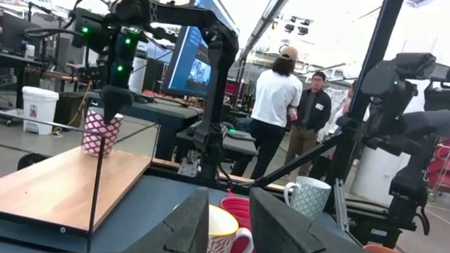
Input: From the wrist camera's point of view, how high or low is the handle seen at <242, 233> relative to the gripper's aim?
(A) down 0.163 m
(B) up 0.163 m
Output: A
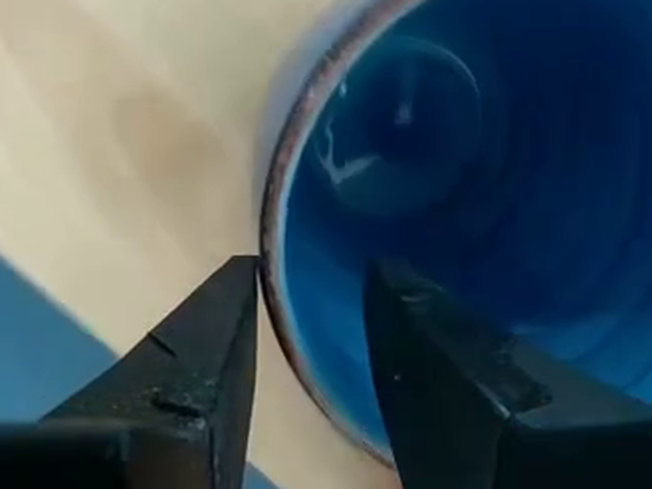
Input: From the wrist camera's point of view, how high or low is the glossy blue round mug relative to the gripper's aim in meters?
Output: up 0.007 m
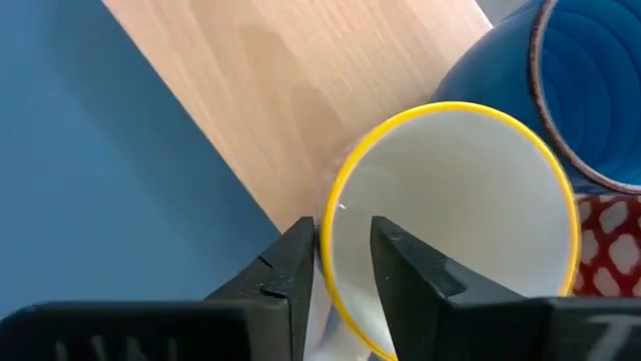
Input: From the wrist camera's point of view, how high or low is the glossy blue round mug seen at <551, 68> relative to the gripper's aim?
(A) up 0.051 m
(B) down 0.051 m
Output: A
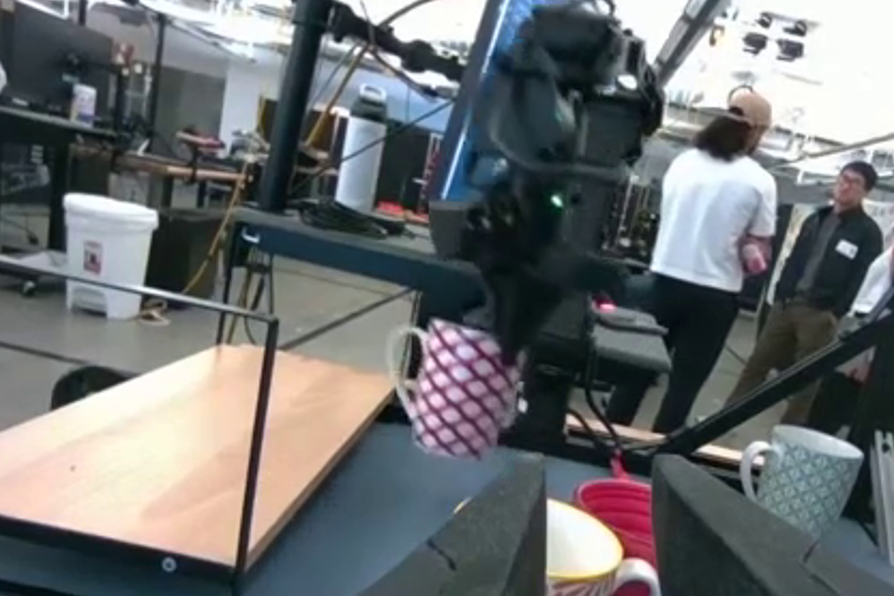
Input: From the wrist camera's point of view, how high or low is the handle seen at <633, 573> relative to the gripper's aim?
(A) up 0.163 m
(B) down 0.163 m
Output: B
